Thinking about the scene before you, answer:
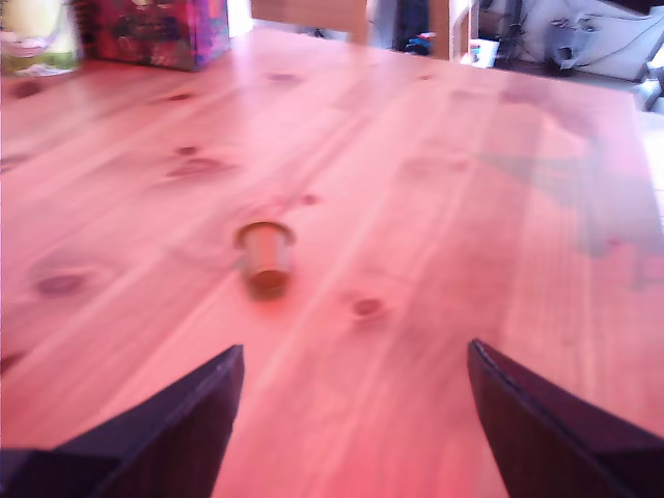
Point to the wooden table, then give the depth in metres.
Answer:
[435, 187], 0.329 metres

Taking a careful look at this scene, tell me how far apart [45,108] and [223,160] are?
0.176m

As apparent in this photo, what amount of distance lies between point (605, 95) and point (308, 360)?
0.467m

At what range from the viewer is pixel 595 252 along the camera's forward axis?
0.280m

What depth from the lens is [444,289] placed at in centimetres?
24.6

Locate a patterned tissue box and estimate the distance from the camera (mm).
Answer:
[157, 30], 458 mm

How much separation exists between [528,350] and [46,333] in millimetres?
218

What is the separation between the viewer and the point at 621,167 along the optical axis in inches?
14.55

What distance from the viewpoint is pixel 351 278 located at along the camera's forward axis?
0.249 m

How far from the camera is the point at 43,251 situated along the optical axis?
9.90 inches

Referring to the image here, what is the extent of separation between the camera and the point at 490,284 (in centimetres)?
25.2

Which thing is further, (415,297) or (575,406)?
(415,297)

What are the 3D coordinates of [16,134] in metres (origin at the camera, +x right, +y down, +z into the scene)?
(-0.239, -0.089, 0.352)

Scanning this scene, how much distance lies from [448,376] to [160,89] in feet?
1.232

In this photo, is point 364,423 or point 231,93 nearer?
point 364,423

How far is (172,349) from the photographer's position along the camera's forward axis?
20.6 centimetres

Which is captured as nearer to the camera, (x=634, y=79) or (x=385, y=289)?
(x=385, y=289)

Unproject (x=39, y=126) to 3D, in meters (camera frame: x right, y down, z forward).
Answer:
(-0.229, -0.099, 0.365)

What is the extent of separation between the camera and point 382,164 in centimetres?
35.1
